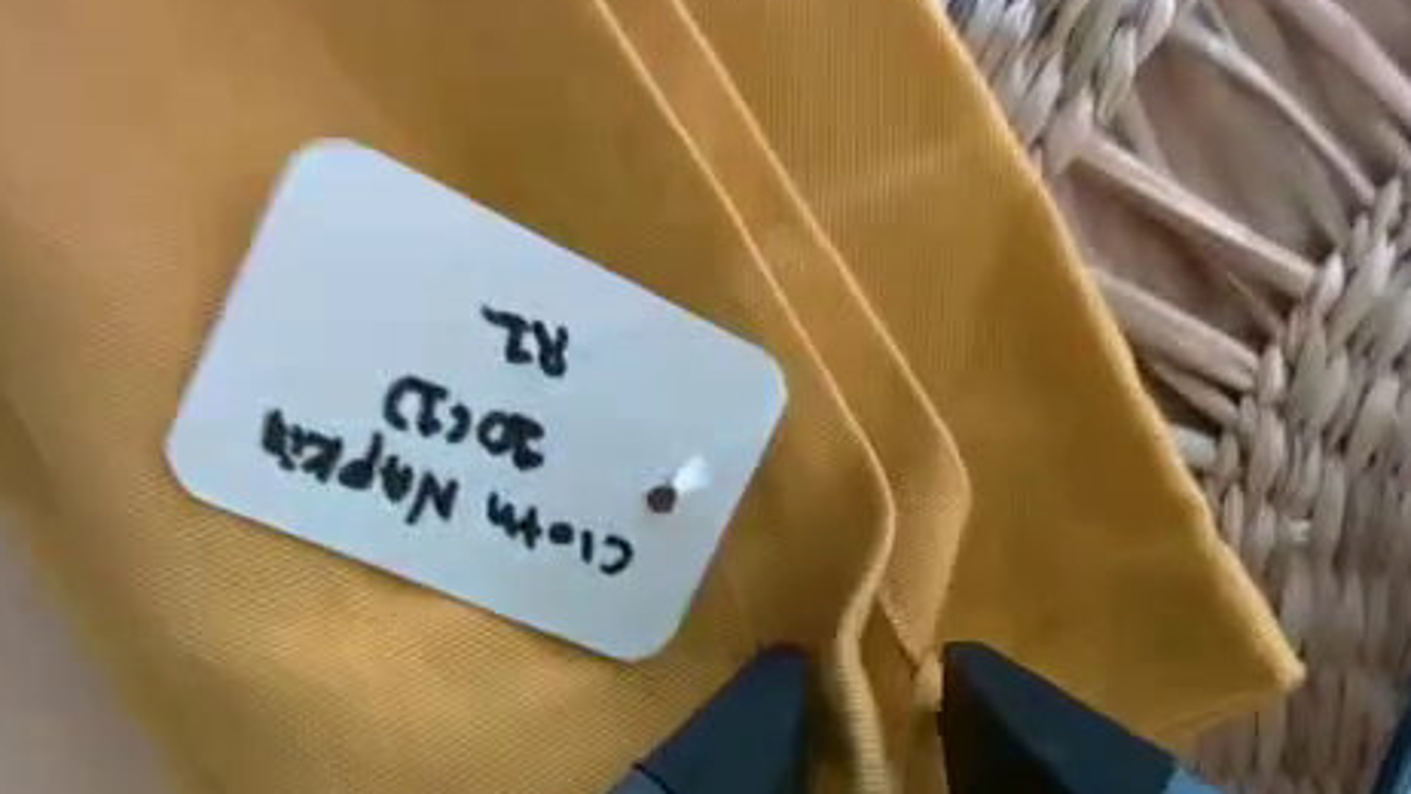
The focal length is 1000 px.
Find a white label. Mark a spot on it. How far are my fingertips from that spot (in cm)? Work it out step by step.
Where the fingertips would meet: pixel (907, 699), depth ≈ 10.9 cm
White label: pixel (456, 395), depth ≈ 10.5 cm
Forward = object depth − fingertip depth = 10.5 − 10.9 = -0.4 cm
Right of the fingertips ≈ -4.8 cm
Down from the fingertips ≈ -3.3 cm
Straight-line distance = √(forward² + right² + down²) = √((-0.4)² + (-4.8)² + (-3.3)²) = 5.8 cm
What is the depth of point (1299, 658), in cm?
13.2
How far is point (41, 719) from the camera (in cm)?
10.9
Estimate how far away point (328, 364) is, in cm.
10.3
